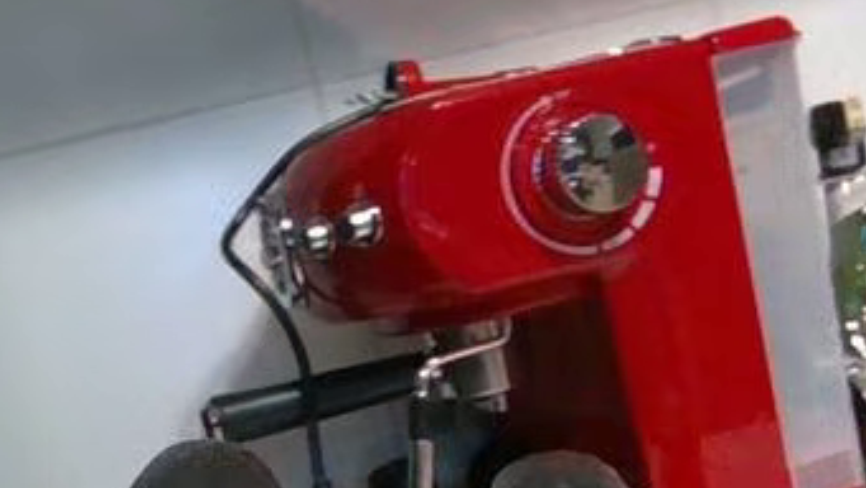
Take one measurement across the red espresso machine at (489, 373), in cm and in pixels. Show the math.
Physical size ≈ 31.8 cm
Edge pixels: (203, 418), (833, 321)
Size in the image = √((833 - 203)² + (418 - 321)²) = 637 px
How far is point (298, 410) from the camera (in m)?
0.544
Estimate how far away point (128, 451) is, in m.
0.684
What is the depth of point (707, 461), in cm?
48.4
